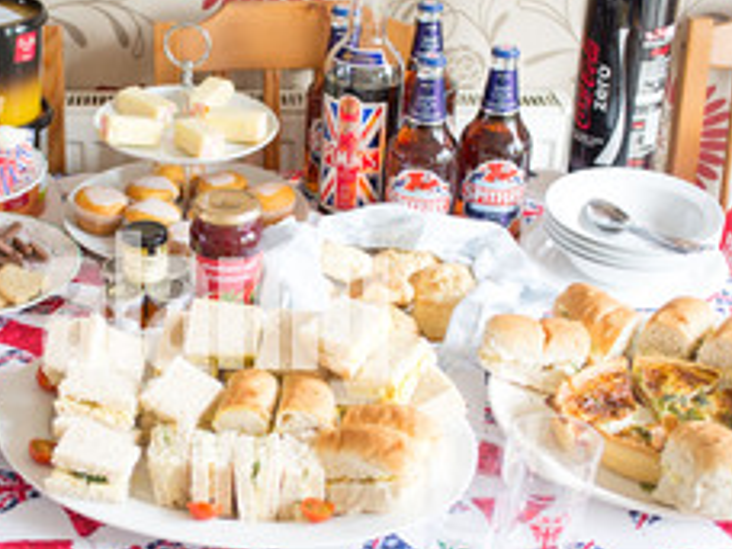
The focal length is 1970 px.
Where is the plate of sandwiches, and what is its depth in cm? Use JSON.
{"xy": [239, 428], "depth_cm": 182.9}
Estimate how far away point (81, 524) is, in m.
1.804
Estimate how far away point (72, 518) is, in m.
1.810
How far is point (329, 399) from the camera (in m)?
1.842
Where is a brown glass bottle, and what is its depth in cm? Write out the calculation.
Position in the image: (496, 149)
Endpoints: (489, 219), (505, 46)
Apparent span = √((505 - 489)² + (219 - 46)²) = 174 px
Real span ≈ 19.2 cm
Depth = focal length · real span / apparent span = 1970 · 19.2 / 174 = 217.4 cm
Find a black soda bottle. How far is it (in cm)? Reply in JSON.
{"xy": [627, 46], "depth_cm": 221.6}
